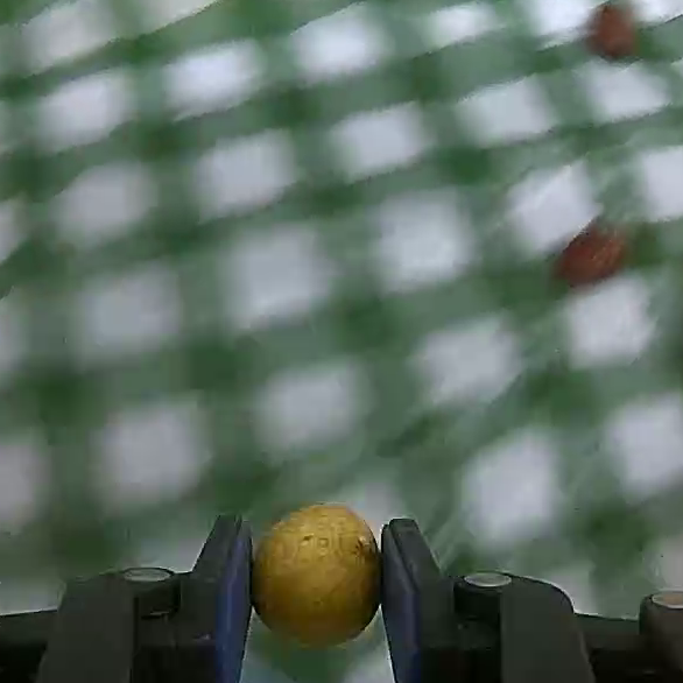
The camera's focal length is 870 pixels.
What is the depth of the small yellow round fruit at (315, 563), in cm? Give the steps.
Physical size: about 2.2 cm
Edge pixels: (315, 506), (315, 646)
Size in the image = 646 - 506 = 140 px
Distance from the camera = focal length * physical size / size in the image = 870 * 2.2 / 140 = 13.7 cm
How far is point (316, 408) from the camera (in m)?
0.313
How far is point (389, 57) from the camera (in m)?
0.388
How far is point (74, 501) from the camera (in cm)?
29.6
